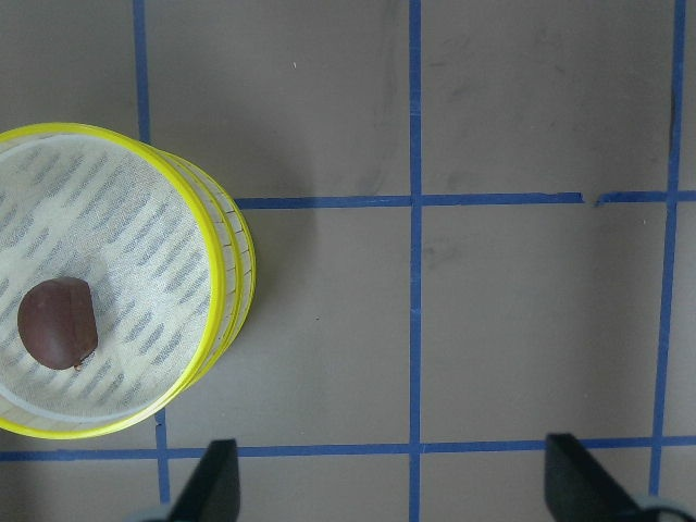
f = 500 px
Estimate the distance from the camera to the spot at pixel (659, 494). Roughly is fine. Write numbers in words.
fifty centimetres
Please tell me the depth of the spot at pixel (293, 16) as seen from the camera. Roughly is fine. Write numbers in words.
forty-four centimetres
distance camera the spot at pixel (470, 216)
Roughly is fine. Write numbers in words.
forty-six centimetres
Camera distance of the spot at pixel (312, 456)? Roughly is fine. Write numbers in words.
forty-nine centimetres
What is the depth value of the spot at pixel (321, 264)? Roughly is fine. Write numbers in words.
forty-seven centimetres
Tell me: the spot at pixel (654, 112) or the spot at pixel (38, 300), which is nearer the camera?
the spot at pixel (38, 300)
